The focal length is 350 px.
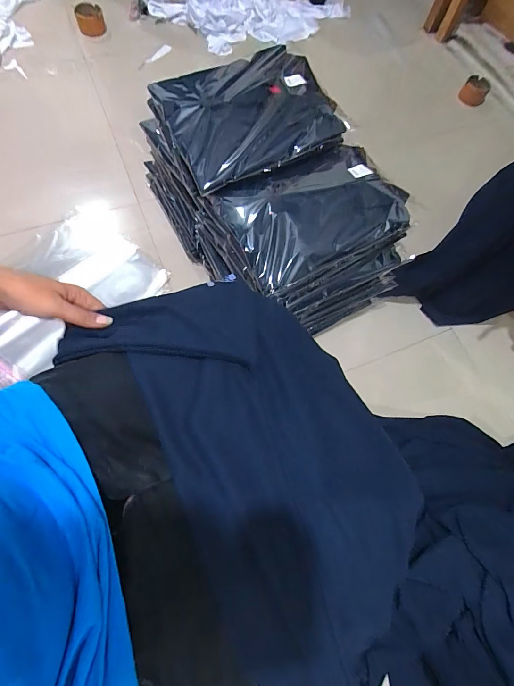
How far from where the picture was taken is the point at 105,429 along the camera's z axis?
37.5 centimetres

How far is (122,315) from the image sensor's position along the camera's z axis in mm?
464

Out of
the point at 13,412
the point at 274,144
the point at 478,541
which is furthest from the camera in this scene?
the point at 274,144

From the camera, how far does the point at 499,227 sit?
0.652 meters

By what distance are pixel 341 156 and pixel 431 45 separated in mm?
993

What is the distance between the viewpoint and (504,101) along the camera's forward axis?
1.124 meters

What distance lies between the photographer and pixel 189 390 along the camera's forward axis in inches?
15.56

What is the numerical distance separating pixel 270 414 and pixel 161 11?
1439 millimetres

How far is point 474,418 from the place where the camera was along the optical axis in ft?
2.459

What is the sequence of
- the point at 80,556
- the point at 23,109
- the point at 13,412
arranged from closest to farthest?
the point at 80,556 → the point at 13,412 → the point at 23,109

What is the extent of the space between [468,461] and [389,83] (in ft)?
4.024

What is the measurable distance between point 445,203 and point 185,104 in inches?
34.02

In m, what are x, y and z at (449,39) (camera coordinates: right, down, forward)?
(0.693, -1.090, 1.252)

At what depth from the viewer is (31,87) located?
3.379 feet

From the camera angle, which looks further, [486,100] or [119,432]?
[486,100]

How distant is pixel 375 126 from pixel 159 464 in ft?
4.124

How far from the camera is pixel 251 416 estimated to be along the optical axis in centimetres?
39.3

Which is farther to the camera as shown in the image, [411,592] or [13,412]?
[411,592]

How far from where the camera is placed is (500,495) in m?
0.567

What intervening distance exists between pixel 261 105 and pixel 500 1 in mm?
1280

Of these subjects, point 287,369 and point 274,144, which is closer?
point 287,369

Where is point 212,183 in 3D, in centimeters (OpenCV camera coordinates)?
(-8.3, -29.8, 65.0)

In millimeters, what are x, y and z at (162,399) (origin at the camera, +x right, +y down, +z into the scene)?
(-105, 63, 390)
